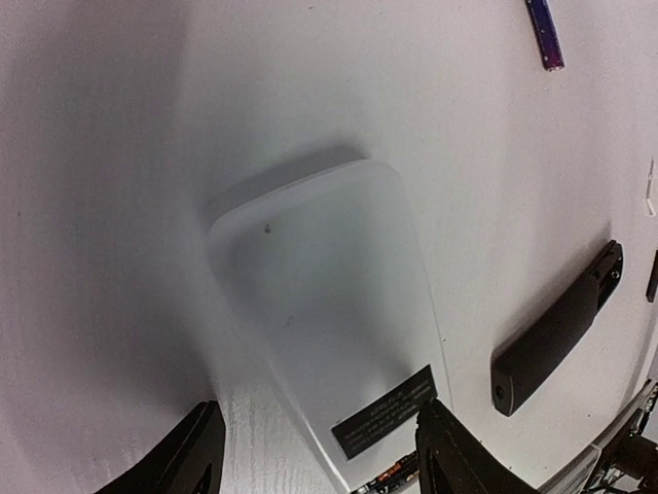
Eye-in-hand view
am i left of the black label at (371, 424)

yes

